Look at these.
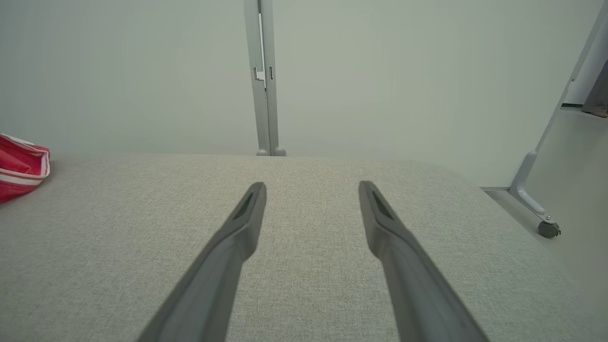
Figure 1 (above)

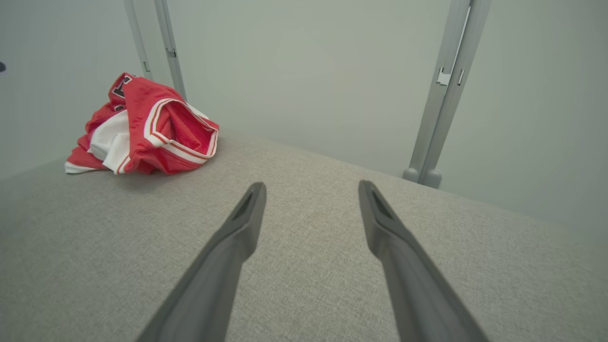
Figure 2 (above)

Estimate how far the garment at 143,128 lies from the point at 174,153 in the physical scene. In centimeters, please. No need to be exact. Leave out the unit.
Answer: 7
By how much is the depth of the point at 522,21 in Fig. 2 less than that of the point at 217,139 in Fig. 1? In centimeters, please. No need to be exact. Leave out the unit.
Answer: 35
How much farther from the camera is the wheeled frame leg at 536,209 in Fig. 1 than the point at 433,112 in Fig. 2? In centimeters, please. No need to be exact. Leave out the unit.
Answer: 24
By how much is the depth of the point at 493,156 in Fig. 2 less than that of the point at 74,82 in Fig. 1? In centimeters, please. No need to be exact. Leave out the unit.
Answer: 14
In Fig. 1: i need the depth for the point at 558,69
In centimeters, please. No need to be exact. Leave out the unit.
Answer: 68
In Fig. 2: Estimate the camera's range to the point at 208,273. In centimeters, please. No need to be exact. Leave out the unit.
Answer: 6
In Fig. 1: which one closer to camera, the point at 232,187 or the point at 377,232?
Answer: point at 377,232
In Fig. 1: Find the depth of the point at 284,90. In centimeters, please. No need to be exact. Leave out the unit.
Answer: 72
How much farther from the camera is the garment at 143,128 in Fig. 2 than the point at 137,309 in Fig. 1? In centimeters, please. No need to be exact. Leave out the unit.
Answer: 14
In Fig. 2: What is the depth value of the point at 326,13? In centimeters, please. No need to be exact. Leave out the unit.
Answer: 59
